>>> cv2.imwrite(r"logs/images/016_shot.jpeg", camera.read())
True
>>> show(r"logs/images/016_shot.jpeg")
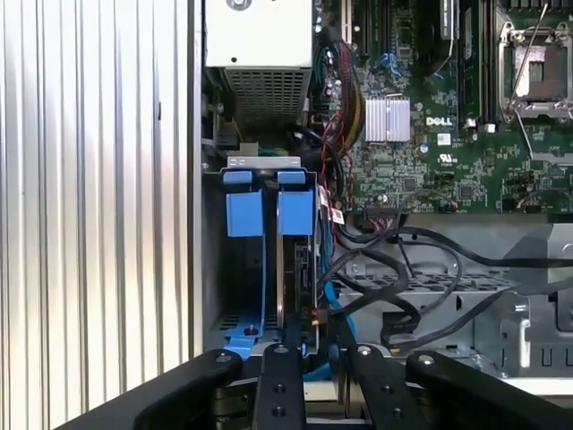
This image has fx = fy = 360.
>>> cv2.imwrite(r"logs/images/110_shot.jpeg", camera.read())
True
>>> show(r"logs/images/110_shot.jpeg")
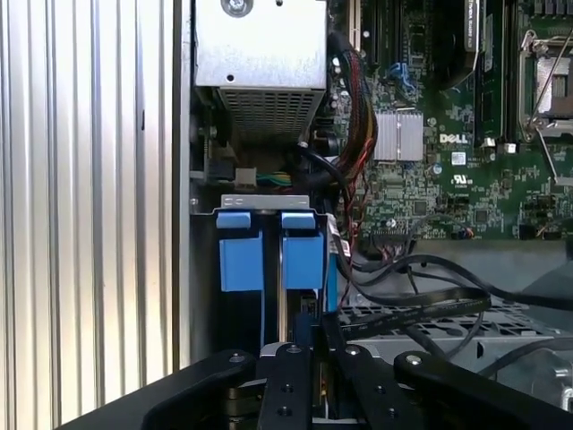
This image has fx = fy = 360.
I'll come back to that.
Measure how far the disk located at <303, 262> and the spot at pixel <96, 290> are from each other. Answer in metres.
0.231 meters
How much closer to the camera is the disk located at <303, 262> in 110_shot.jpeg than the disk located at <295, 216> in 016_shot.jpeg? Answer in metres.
0.035 meters
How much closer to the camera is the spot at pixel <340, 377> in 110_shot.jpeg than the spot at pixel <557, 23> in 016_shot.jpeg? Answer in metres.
0.258 meters
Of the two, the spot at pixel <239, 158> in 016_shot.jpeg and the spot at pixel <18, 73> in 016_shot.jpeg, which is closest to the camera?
the spot at pixel <239, 158> in 016_shot.jpeg
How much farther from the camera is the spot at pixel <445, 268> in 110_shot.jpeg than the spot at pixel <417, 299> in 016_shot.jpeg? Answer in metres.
0.059 meters
